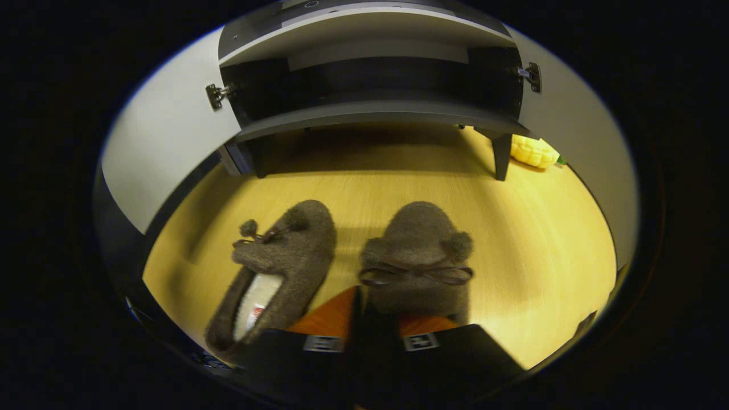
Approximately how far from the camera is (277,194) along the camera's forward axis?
0.917 feet

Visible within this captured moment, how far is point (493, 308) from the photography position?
0.382ft

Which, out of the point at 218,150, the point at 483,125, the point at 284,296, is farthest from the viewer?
the point at 218,150

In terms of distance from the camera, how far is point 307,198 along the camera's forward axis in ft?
0.858

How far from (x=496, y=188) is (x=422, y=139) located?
7.79 inches

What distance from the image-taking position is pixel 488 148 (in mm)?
312

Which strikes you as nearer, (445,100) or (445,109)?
(445,109)

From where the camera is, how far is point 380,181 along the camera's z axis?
0.265 metres

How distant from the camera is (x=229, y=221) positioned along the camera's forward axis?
0.248 m

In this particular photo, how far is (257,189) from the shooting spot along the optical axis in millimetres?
301

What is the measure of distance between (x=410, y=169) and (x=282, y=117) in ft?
0.801

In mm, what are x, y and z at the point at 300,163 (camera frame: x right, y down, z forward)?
(-132, -107, 340)

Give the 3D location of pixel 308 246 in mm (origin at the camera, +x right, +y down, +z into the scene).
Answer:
(-53, 38, 158)

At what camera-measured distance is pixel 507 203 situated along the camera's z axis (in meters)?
0.202

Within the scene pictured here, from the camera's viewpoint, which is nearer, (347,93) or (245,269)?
(245,269)

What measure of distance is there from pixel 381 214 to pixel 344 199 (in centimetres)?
6.0

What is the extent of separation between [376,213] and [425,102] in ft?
0.689
